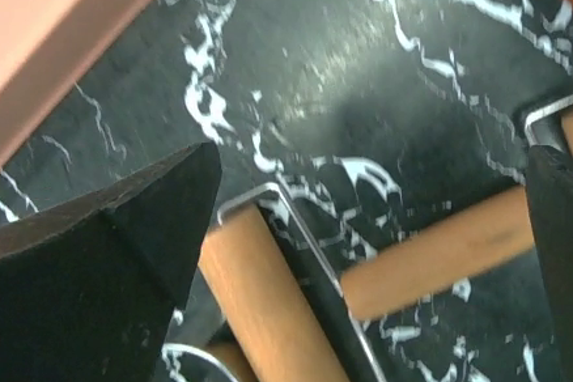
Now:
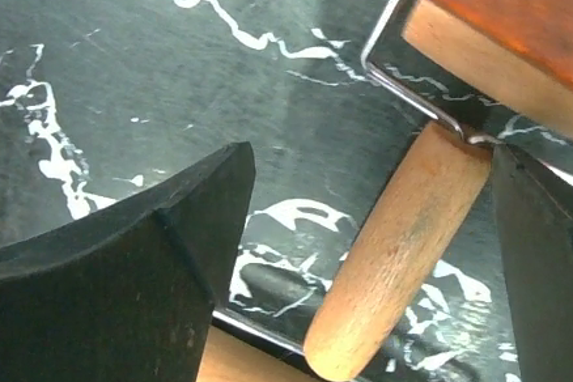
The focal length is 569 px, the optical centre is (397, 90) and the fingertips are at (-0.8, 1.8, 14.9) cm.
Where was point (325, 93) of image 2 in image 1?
[433, 98]
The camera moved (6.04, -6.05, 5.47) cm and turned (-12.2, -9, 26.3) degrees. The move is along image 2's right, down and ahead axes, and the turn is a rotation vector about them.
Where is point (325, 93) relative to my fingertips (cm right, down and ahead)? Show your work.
In image 1: (433, 98)
Lens distortion: small
With the camera's turn undone = (433, 98) rotated by (12.2, 9, -26.3) degrees = (495, -60)
Shift in x = 495 - 325 = 170 px
Pixels from centre = 495 - 397 = 98 px
Depth = (focal length * move right - pixels from centre * move ahead) / shift = (569 * 6.04 - 98 * 5.47) / 170 = (3436.76 - 536.06) / 170 = 2900.7 / 170 = 17.1 cm
Right of the camera = (x - centre x) * depth / focal length = (325 - 397) * 17.1 / 569 = -2.2 cm
Down from the camera = (y - centre y) * depth / focal length = (93 - 90) * 17.1 / 569 = 0.1 cm
From the fingertips = (right, down, depth) - fingertips = (-2.2, 0.1, 17.1) - (-0.8, 1.8, 14.9) = (-1.4, -1.7, 2.2) cm
Between the fingers? no
